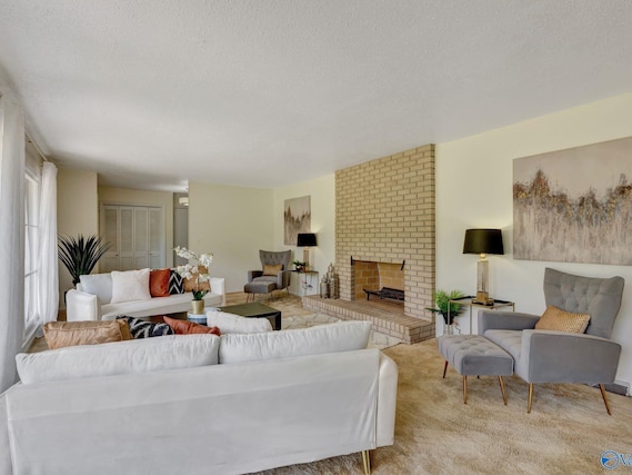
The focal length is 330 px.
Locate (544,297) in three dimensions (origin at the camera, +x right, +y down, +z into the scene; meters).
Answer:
(2.13, 0.56, 3.07)

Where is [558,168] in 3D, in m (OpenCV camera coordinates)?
(2.21, -0.63, 3.01)

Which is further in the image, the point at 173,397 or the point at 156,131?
the point at 156,131

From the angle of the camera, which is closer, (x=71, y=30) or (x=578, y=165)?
(x=71, y=30)

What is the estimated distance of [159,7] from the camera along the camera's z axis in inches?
63.6

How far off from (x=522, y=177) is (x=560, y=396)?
1972 mm

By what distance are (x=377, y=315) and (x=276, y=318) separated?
1.52 meters

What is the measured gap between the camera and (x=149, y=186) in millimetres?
7436

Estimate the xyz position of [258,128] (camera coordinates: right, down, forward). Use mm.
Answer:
(-615, -1156, 3470)

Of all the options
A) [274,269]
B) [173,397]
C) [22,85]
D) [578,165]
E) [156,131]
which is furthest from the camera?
[274,269]

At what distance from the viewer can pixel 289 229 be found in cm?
714

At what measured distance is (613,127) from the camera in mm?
2711

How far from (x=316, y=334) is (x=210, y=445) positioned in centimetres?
71

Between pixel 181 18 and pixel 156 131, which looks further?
pixel 156 131

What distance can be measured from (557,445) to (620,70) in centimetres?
250

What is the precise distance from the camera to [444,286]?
4.06 meters

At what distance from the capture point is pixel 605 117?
2750mm

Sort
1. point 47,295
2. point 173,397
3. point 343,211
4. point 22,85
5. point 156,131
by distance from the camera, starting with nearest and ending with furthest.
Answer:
point 173,397 → point 22,85 → point 156,131 → point 47,295 → point 343,211

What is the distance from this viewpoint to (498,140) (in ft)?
11.5

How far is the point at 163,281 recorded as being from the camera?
4443 millimetres

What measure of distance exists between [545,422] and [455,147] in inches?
113

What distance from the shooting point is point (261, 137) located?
149 inches

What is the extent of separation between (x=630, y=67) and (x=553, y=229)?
4.42ft
